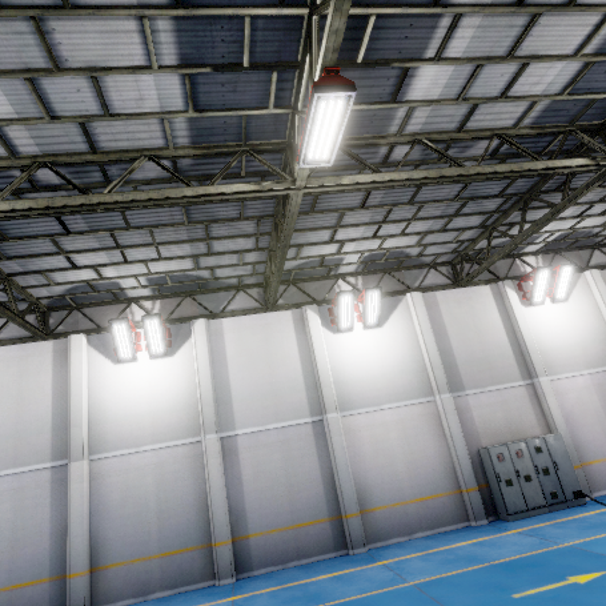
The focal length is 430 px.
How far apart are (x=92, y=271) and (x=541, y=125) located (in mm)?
12411

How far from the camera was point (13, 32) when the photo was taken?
18.5 feet

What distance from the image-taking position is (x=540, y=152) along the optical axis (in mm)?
10953

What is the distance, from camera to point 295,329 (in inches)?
605

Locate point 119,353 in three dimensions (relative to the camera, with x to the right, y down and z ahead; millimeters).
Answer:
(-6043, 1647, 13783)

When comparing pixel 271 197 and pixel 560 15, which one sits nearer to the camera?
pixel 560 15

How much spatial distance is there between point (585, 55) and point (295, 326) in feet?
35.2

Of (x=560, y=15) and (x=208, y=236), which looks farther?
(x=208, y=236)

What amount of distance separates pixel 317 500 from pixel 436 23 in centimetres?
1275

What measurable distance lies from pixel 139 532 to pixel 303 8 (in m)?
13.6

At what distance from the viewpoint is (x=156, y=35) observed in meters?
6.07

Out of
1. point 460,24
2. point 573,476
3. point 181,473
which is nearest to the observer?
point 460,24

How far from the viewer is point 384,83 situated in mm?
7790

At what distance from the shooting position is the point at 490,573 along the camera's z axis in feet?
31.4

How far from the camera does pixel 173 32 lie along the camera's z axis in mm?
6083

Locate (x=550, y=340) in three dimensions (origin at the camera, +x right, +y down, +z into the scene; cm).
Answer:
(949, 142, 1676)

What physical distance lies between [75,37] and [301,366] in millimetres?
11312

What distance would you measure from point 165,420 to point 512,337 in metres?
12.9

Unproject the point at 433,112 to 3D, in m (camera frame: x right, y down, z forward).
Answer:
(2.67, -3.92, 8.79)

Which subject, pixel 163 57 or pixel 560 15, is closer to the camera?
pixel 163 57

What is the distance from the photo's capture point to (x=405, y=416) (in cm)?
1490

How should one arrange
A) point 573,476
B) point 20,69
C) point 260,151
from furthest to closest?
point 573,476 → point 260,151 → point 20,69

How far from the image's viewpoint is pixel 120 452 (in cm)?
1315
